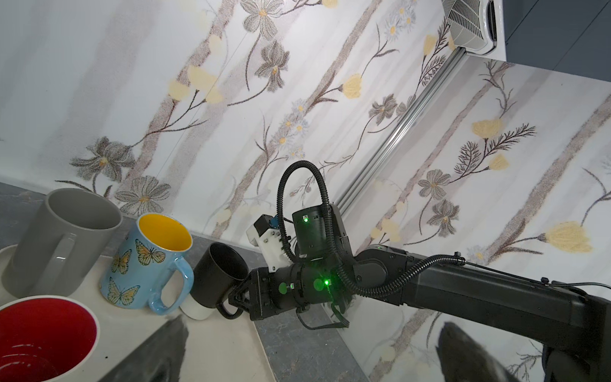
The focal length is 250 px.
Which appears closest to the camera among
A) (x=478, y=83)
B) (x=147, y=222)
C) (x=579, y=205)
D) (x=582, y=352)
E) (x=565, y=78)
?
(x=582, y=352)

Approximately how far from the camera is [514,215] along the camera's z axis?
655mm

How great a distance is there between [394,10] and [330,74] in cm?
25.3

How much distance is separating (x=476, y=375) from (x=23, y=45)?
2.086 ft

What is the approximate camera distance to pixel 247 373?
43.5 centimetres

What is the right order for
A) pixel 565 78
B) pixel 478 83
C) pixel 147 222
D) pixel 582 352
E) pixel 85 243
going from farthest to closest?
pixel 478 83 > pixel 565 78 > pixel 147 222 > pixel 85 243 > pixel 582 352

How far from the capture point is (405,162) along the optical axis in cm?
89.4

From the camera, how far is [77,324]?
0.867 feet

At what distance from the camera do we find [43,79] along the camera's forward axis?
1.397 feet

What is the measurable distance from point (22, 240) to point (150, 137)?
0.293m

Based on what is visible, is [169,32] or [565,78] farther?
[565,78]

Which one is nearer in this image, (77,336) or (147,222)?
(77,336)

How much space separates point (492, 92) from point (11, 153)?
3.847 ft

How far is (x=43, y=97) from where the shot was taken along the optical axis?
43.6cm

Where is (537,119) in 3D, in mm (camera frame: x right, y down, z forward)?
(650, -188, 688)

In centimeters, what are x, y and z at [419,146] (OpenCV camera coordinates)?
(40.3, -14.5, 88.0)

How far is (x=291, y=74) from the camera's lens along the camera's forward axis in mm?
647

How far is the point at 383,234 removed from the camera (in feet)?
2.805

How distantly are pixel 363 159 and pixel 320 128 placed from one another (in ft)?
0.814

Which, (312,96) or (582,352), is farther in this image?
(312,96)

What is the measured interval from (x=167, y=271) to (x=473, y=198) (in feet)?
2.555

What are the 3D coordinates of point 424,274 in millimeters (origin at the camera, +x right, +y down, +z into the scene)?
(139, 92, 295)

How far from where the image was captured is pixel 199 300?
443mm
